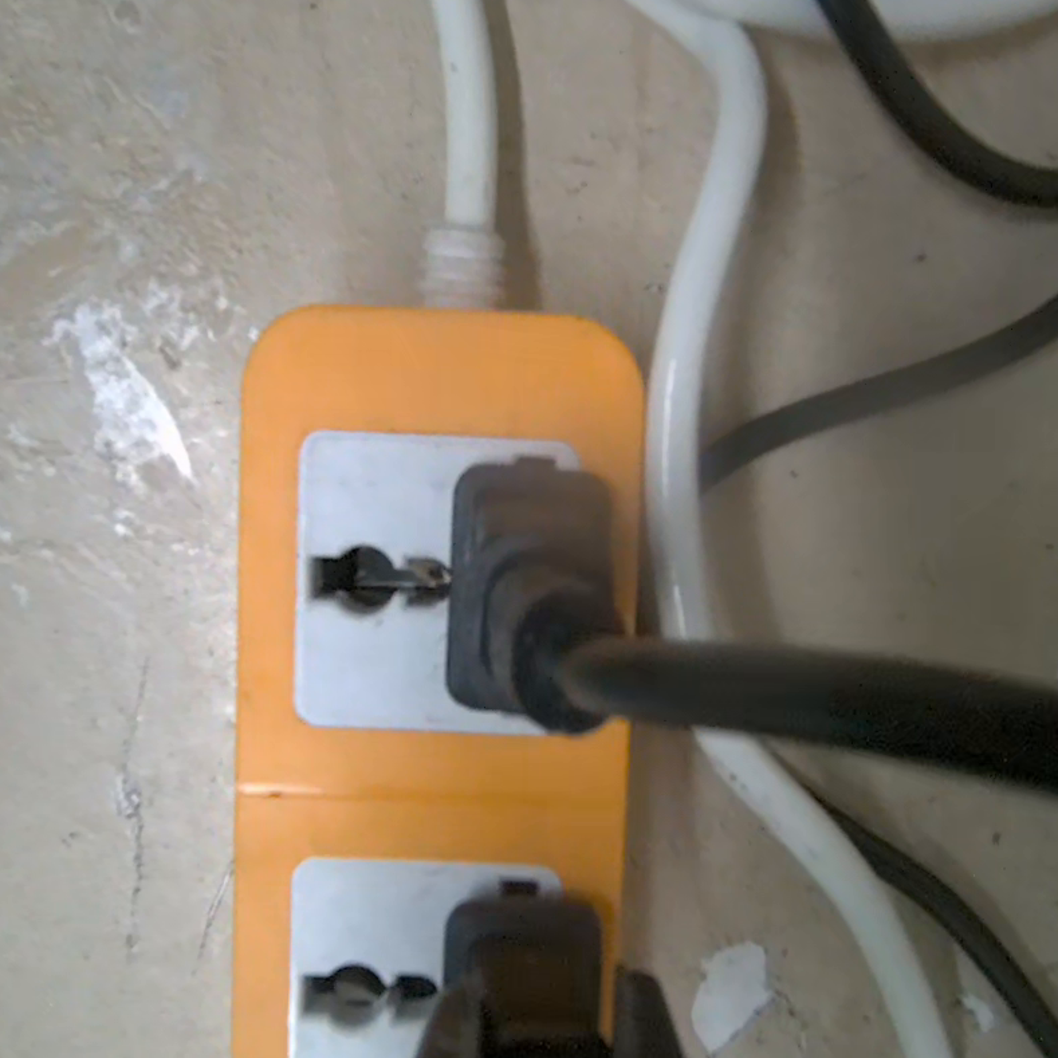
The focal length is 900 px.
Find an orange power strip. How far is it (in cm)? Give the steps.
Position in the image: (461, 809)
Opposite edges: (237, 818), (624, 826)
Span in pixels = √((624 − 237)² + (826 − 818)²) = 387 px
True span ≈ 4.8 cm
Depth = focal length × true span / span in pixels = 900 × 4.8 / 387 = 11.2 cm
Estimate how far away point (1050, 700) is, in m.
0.045
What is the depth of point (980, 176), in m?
0.123
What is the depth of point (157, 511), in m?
0.139
